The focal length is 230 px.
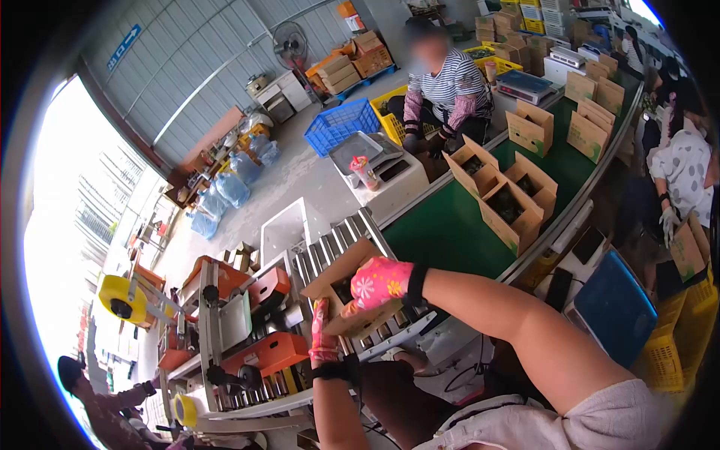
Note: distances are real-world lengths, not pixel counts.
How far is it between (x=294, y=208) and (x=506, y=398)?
1561 mm

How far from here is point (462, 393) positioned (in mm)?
814

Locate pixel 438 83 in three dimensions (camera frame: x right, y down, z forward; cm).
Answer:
(33.1, -83.1, 104.0)

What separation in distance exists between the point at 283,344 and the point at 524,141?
1.179m

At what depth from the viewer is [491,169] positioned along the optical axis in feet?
2.212

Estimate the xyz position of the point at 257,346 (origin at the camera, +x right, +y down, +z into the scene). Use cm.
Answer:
(-36.4, 33.7, 56.2)

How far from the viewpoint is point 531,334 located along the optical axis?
21.7cm

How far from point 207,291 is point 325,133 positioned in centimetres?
211.2

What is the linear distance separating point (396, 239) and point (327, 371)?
591 millimetres

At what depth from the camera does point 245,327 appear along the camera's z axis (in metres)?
0.545

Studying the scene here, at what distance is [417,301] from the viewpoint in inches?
12.50

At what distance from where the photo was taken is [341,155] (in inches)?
51.49

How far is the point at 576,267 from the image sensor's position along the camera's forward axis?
58.3cm

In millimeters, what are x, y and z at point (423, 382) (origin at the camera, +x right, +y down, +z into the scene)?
(208, 687, 894)

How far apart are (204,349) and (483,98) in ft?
5.759

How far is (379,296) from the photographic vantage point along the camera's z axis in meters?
0.350

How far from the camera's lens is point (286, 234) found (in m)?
1.567
